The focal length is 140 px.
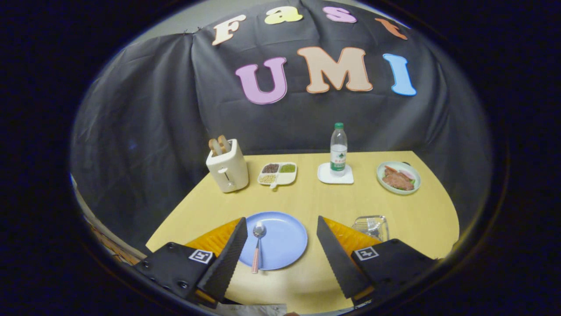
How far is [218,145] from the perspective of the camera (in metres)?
0.55

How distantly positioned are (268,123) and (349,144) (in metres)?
0.46

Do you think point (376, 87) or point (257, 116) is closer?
point (376, 87)

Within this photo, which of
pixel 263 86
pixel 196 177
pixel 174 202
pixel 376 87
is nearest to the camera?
pixel 376 87

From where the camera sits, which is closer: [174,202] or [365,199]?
[365,199]

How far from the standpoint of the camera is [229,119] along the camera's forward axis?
818 millimetres

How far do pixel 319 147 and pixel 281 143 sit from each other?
218 millimetres

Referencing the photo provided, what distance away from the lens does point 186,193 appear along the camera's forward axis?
83.7 centimetres

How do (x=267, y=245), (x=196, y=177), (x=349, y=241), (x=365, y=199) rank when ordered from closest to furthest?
(x=349, y=241), (x=267, y=245), (x=365, y=199), (x=196, y=177)

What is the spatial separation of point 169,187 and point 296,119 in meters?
0.93

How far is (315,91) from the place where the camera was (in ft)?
1.98

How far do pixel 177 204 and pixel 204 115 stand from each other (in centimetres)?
74.5

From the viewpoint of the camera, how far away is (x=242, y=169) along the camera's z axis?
0.56 m

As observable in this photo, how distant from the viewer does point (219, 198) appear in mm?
539

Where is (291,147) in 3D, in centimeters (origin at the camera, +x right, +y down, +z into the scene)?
(4.2, -11.2, 82.7)

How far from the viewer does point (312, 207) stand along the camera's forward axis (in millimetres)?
429

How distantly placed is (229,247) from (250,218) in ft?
1.11

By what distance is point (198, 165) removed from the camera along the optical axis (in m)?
0.92

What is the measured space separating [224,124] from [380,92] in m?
0.93

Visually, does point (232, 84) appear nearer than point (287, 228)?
No

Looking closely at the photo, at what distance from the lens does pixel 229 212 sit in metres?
0.46

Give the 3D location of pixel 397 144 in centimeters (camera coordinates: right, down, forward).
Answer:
(62.9, -12.6, 60.5)

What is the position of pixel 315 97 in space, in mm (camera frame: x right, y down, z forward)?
(153, -373, 620)
